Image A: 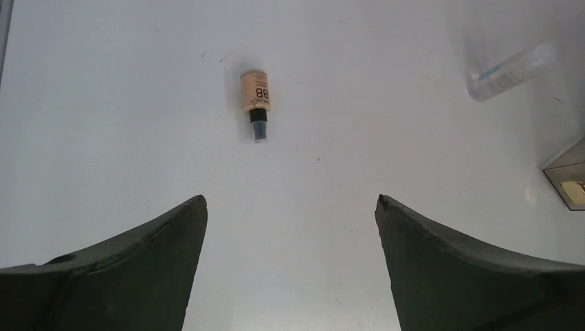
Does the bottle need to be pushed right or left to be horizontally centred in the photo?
Left
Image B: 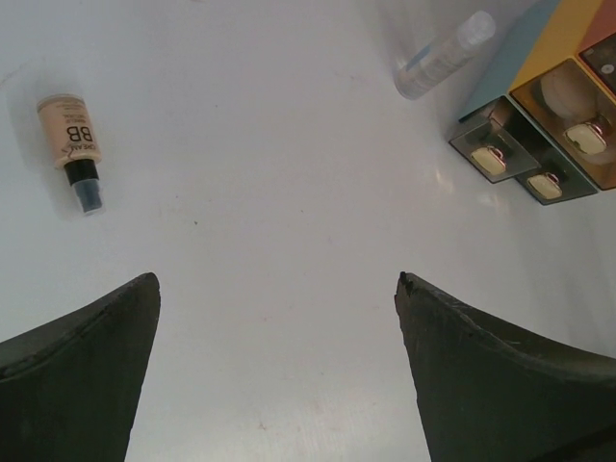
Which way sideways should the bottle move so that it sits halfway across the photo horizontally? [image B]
Left
